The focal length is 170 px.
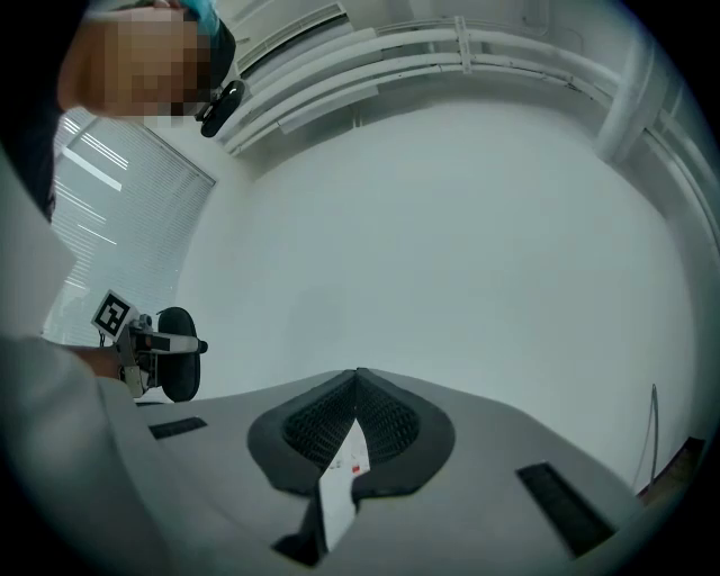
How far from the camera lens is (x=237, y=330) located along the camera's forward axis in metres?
0.786

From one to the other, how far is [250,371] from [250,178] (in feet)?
5.659

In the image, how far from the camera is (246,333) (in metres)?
0.752

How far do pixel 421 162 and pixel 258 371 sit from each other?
124.6cm

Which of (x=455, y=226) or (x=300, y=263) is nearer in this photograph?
(x=455, y=226)

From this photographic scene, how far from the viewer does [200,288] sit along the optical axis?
0.988 metres

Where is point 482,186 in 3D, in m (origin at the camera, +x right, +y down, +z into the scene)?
(0.503, -0.410, 0.552)

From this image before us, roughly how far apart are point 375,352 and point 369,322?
101mm

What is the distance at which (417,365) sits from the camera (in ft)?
1.540

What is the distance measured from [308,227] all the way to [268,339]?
565mm

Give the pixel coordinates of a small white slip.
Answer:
[339,486]

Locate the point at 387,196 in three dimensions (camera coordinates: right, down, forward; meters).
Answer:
(0.124, -0.397, 0.699)

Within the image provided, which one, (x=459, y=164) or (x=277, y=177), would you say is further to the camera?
(x=277, y=177)

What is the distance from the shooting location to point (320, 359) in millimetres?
580

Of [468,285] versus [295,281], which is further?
[295,281]

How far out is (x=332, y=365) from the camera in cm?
55.9

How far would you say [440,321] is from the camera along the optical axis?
48.4 centimetres

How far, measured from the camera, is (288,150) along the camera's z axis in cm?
132.8
